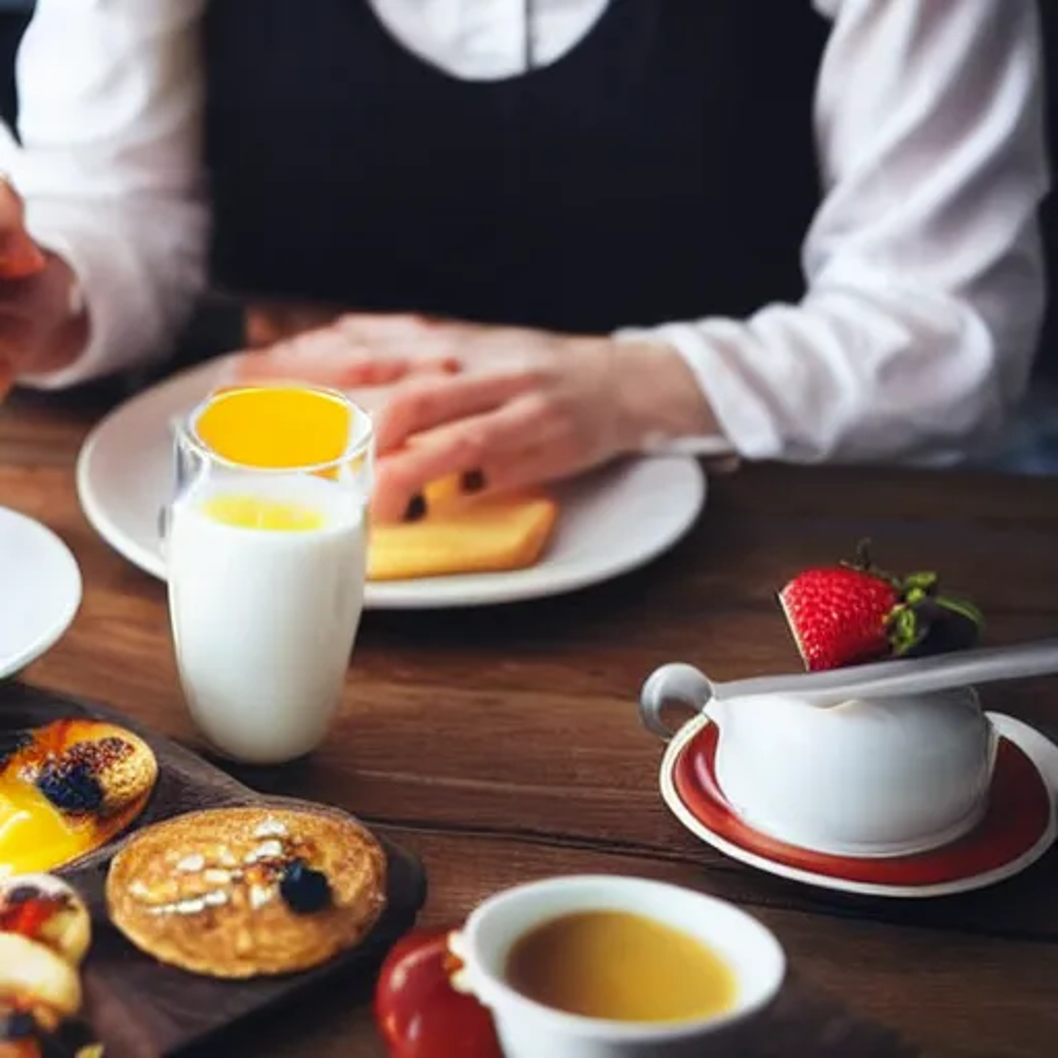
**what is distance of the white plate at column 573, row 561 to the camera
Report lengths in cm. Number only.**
122.4

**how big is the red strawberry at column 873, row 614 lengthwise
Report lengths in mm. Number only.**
64

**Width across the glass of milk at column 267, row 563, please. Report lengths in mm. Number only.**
66

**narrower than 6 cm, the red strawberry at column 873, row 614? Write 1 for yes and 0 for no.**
1

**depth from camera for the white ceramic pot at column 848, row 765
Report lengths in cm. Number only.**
101.3

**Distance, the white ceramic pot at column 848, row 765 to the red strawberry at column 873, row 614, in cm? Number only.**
5.0

